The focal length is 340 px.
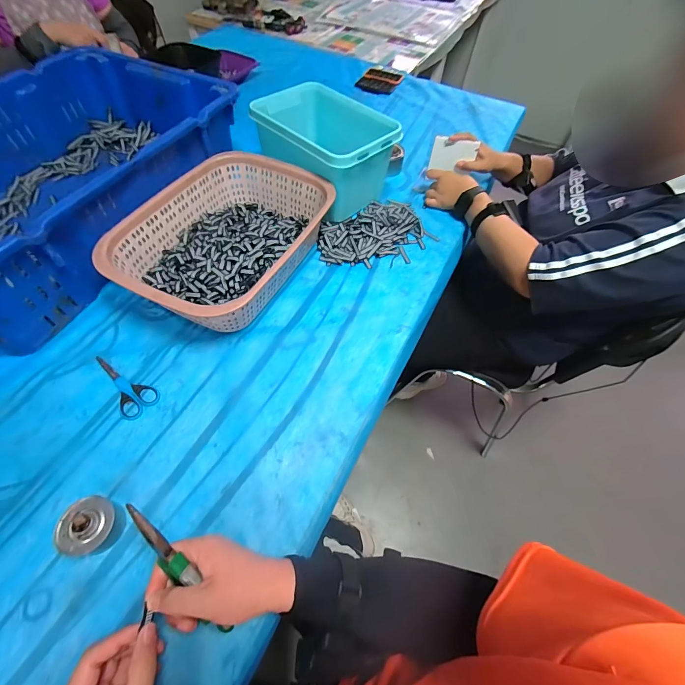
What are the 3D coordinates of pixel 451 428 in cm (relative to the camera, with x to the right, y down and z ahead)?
(39.3, 31.1, 123.6)

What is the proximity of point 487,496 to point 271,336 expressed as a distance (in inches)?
39.35

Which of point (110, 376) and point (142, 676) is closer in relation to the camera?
point (142, 676)

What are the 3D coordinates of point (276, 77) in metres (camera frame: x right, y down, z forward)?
(-0.215, -0.868, 1.124)

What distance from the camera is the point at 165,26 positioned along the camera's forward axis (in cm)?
172.5

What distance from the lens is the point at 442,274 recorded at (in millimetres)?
689

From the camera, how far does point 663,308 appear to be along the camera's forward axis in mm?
588

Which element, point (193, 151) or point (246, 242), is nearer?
point (246, 242)

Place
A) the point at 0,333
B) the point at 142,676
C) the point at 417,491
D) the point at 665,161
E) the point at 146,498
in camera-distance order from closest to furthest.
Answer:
the point at 142,676
the point at 146,498
the point at 0,333
the point at 665,161
the point at 417,491

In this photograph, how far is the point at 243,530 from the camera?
0.42m

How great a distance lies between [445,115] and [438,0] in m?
1.09

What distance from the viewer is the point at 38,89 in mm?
733

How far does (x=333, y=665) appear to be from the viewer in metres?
0.60

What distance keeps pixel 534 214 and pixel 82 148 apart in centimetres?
107.5

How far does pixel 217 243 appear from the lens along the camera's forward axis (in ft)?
1.96

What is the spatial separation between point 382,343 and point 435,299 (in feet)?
0.59

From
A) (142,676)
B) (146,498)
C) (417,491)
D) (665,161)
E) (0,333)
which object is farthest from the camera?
(417,491)

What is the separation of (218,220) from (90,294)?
0.844 feet

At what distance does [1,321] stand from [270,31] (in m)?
1.49

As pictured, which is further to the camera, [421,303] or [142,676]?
[421,303]

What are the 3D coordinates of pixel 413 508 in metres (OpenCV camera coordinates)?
(0.236, 0.547, 1.129)

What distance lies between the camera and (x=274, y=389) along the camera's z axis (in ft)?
1.72

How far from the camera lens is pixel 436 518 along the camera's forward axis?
3.685 feet
